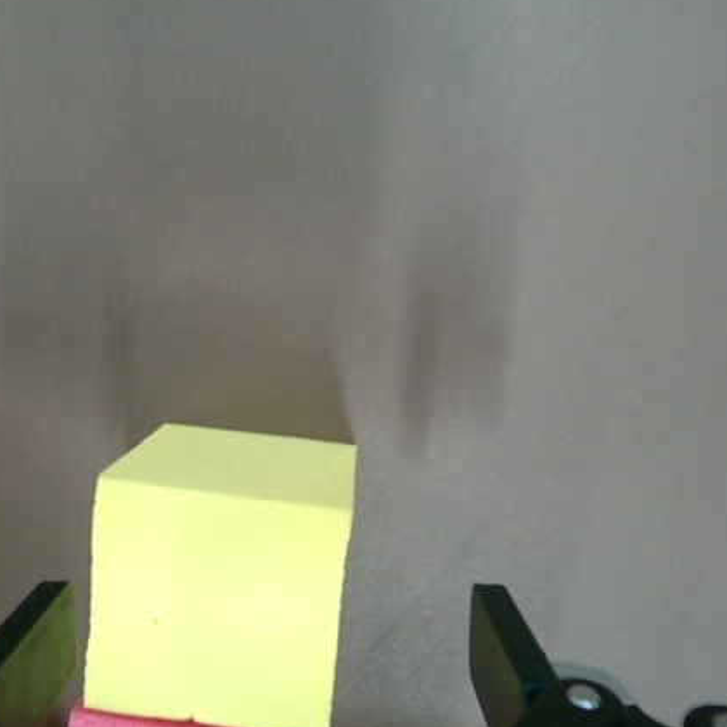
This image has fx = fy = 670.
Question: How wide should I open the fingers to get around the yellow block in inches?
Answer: 2.3 inches.

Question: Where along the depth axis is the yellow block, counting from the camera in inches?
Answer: 6.1 inches.

